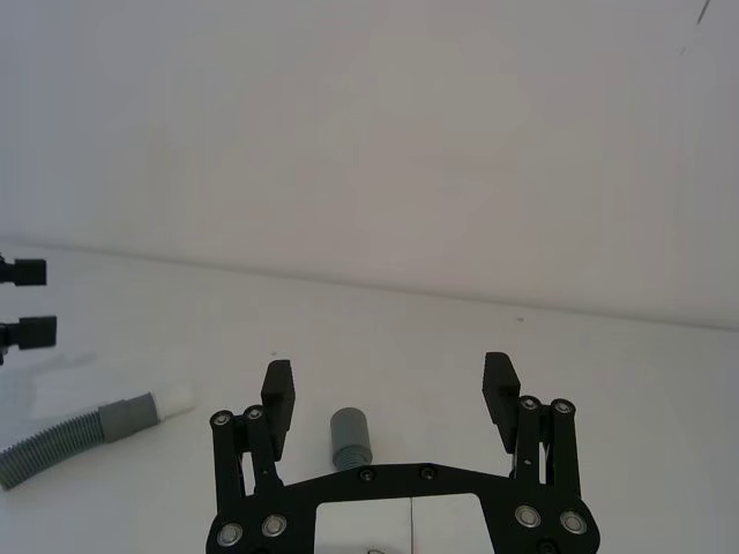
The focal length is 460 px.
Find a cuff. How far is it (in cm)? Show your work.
Location: (351, 434)
Endpoints: (331, 441), (369, 435)
Size in the image = sqrt((369 - 331)^2 + (441 - 435)^2) = 38 px
Physical size: about 2.7 cm
Distance from the camera = focal length * physical size / size in the image = 460 * 2.7 / 38 = 32.7 cm
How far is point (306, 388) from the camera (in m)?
0.387
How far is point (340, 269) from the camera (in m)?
0.579
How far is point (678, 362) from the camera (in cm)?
44.2
